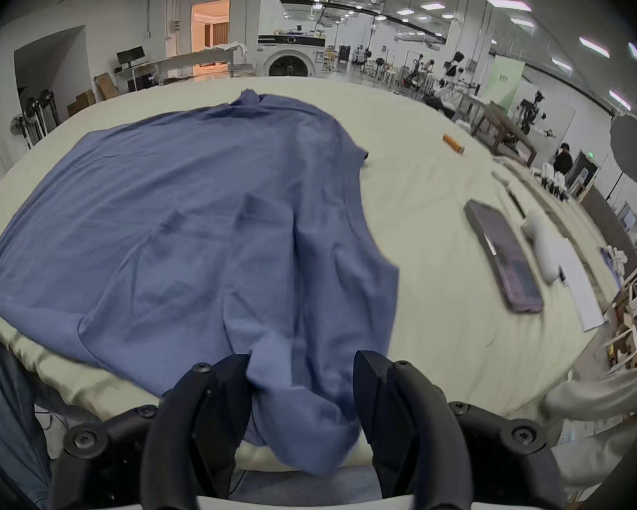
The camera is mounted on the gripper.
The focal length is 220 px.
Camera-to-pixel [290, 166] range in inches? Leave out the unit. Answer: 10.2
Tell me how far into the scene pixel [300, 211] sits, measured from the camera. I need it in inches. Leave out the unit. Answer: 8.1
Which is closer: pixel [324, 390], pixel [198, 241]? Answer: pixel [324, 390]
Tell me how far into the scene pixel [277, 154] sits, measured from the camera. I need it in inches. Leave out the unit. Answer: 10.9
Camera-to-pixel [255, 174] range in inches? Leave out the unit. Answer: 9.6
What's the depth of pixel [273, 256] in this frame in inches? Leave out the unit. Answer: 6.8
